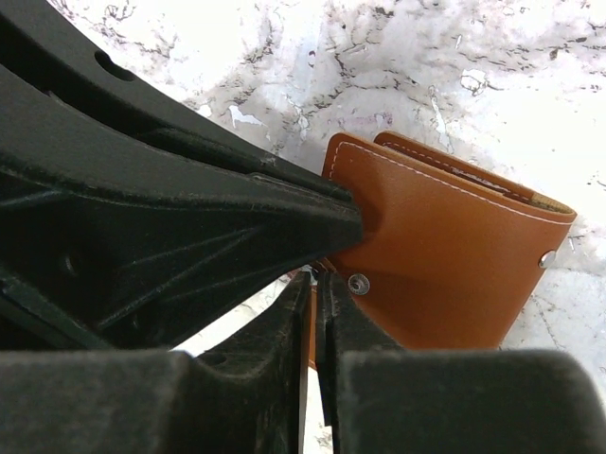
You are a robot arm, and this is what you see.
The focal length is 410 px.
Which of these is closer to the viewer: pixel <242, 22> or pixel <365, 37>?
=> pixel <365, 37>
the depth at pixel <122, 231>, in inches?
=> 3.8
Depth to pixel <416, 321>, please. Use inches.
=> 5.7
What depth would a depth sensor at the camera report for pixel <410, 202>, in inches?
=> 5.2
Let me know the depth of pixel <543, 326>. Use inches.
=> 5.5
